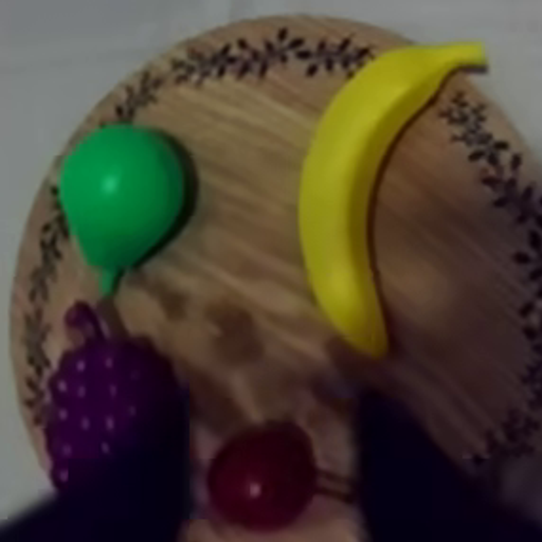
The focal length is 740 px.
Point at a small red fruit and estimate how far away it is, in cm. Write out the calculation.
Location: (260, 480)
Opposite edges: (207, 476), (315, 476)
Span in pixels = 315 − 207 = 108 px
True span ≈ 4.9 cm
Depth = focal length × true span / span in pixels = 740 × 4.9 / 108 = 33.6 cm
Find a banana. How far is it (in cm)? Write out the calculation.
Location: (393, 88)
Opposite edges: (325, 316), (416, 46)
Span in pixels = √((416 − 325)² + (316 − 46)²) = 285 px
True span ≈ 12.6 cm
Depth = focal length × true span / span in pixels = 740 × 12.6 / 285 = 32.7 cm
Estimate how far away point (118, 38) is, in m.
0.420
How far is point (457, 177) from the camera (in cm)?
32.8
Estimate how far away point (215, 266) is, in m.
0.375
